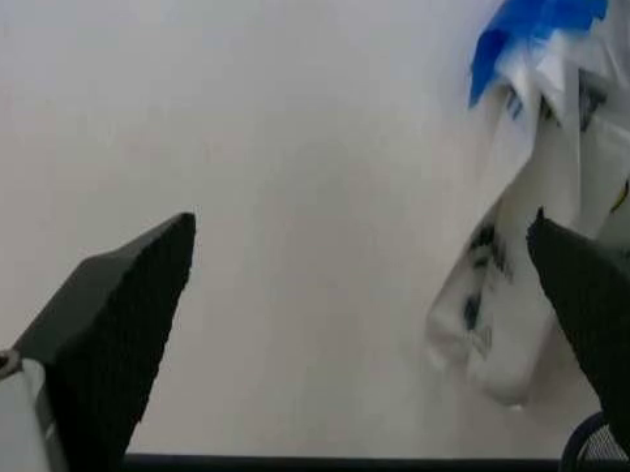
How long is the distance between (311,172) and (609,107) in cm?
29.0

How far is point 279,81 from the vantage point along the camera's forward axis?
0.46 meters

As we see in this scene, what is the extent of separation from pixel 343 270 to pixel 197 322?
196 mm

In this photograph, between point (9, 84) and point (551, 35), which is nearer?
point (551, 35)

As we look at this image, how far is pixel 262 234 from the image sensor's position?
51.0cm

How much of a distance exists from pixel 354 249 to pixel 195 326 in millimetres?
220

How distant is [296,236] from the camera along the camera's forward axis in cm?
50.9

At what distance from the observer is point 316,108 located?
46.6 cm

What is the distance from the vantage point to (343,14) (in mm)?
438

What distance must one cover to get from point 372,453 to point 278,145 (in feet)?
1.14

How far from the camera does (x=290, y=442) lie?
594 mm

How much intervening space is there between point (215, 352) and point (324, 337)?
14.4 cm

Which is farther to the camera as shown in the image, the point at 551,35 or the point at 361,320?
the point at 361,320

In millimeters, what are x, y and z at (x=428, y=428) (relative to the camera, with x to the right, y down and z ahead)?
(155, 196, 575)

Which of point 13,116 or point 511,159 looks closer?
point 511,159

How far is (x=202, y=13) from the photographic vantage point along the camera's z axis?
1.463 ft

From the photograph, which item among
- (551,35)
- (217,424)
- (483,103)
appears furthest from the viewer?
(217,424)

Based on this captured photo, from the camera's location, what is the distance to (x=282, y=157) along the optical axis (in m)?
0.48

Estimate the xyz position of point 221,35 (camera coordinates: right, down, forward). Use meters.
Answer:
(-0.100, -0.160, 0.451)

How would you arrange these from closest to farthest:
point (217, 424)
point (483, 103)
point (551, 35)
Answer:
1. point (551, 35)
2. point (483, 103)
3. point (217, 424)

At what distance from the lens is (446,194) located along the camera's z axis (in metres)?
0.48

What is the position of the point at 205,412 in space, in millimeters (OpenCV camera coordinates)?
(-150, 182, 589)

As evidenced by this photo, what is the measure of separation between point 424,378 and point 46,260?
49.6 centimetres
